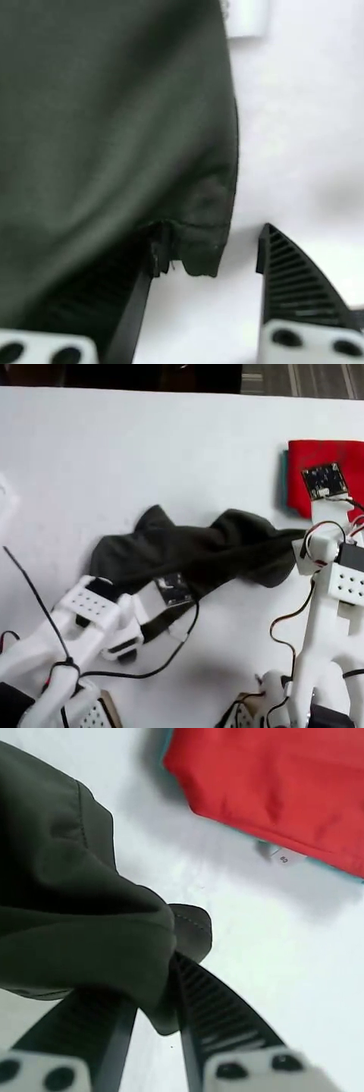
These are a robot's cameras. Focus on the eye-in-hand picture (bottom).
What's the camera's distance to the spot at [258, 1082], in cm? approximately 7 cm
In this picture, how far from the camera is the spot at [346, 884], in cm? approximately 23 cm
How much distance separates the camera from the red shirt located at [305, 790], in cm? approximately 19 cm
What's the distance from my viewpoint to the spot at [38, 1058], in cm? approximately 8 cm
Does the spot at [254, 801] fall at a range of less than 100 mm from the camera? nope
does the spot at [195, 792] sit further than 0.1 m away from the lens yep
